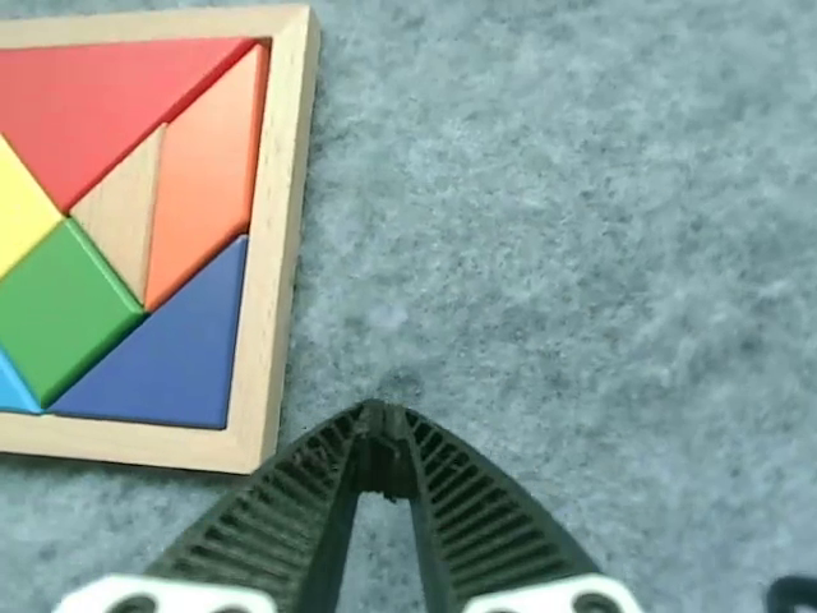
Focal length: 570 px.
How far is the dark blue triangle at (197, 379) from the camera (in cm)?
14.4
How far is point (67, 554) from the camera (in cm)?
14.1
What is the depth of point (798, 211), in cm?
12.8
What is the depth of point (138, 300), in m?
0.14
